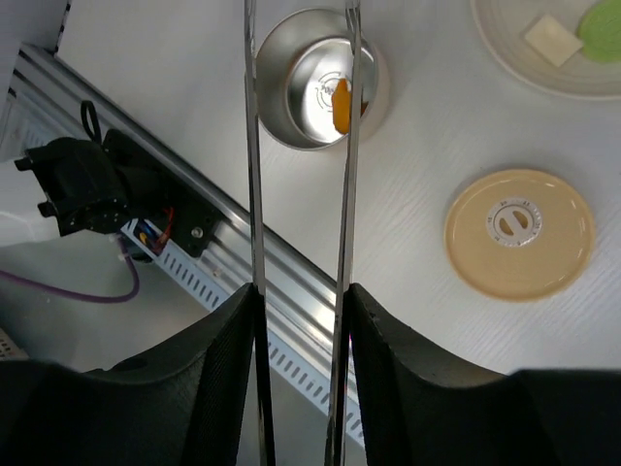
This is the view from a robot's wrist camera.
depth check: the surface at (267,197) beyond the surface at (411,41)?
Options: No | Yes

Yes

